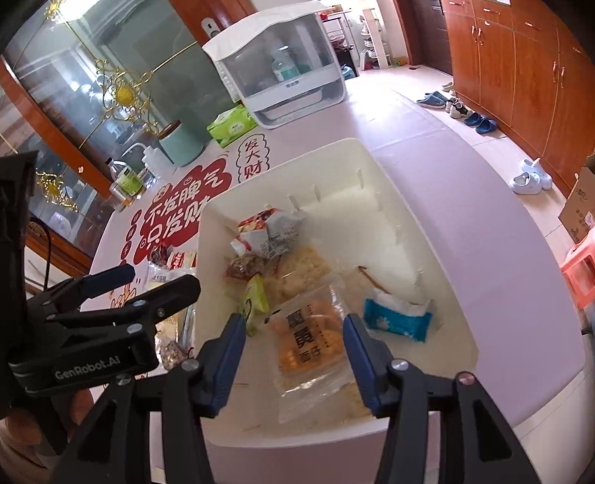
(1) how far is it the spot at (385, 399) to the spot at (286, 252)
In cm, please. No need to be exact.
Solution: 25 centimeters.
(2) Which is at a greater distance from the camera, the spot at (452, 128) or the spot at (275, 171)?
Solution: The spot at (452, 128).
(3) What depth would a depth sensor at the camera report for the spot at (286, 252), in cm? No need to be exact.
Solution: 30 centimeters.
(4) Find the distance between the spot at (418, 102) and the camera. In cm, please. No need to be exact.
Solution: 159 centimeters.
